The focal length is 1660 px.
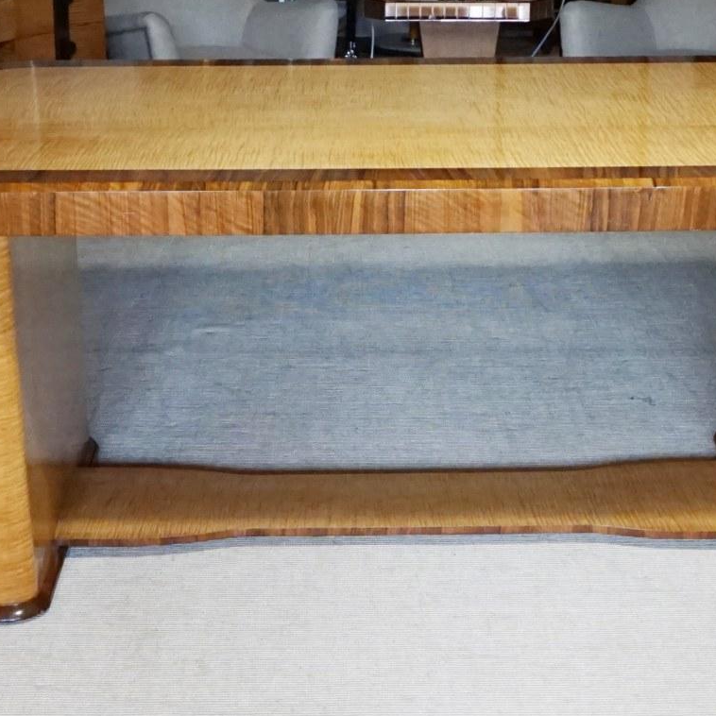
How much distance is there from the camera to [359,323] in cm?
395

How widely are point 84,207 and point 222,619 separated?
0.75m

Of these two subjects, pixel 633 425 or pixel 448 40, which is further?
pixel 448 40

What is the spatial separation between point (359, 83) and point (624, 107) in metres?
0.50

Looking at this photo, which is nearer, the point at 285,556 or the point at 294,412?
the point at 285,556

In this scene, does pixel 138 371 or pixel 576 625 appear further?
pixel 138 371

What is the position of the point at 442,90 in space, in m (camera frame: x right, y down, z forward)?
(0.15, -0.47, 2.90)

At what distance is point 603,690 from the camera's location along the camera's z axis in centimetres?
242

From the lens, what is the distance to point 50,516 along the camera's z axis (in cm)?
277

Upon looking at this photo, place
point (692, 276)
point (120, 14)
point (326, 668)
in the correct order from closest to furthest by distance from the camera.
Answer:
point (326, 668) < point (692, 276) < point (120, 14)

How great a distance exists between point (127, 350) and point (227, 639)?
4.33 feet

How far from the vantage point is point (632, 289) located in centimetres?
415

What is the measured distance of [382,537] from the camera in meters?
2.91

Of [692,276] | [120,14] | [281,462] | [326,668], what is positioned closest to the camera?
[326,668]

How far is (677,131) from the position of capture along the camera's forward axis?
252 cm

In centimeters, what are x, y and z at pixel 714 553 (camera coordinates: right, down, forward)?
(61, 33, 283)

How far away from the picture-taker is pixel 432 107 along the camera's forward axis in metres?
2.74

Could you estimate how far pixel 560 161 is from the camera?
2331 mm

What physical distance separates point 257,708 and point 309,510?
0.51 meters

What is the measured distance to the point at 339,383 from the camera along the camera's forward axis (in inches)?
140

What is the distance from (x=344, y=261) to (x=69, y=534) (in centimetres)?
181

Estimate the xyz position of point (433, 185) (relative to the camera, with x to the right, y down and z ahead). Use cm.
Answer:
(10, -23, 222)

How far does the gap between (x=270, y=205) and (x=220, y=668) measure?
2.38 feet
